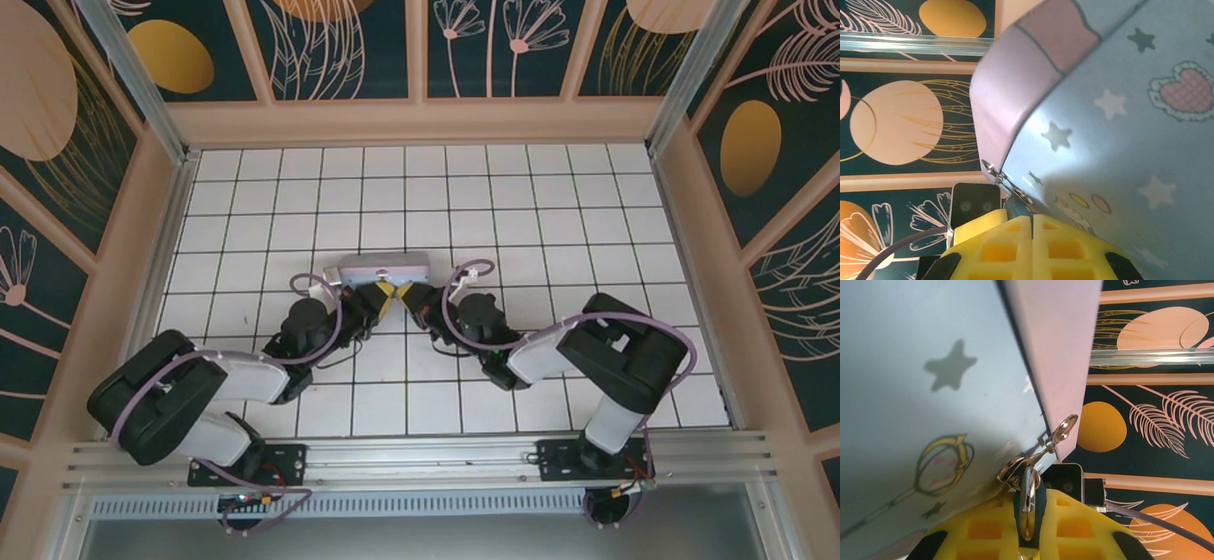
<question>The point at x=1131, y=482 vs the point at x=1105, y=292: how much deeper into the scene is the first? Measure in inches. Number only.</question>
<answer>4.5</answer>
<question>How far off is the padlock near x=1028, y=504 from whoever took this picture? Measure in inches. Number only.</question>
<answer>2.6</answer>
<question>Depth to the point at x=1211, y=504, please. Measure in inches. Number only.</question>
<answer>25.4</answer>
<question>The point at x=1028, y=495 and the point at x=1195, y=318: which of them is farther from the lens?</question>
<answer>point at x=1195, y=318</answer>
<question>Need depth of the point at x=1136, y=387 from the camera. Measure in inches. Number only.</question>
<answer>31.1</answer>
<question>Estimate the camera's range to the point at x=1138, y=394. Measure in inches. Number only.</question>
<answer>30.8</answer>
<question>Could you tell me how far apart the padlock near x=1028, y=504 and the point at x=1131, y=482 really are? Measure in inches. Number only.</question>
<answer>28.7</answer>
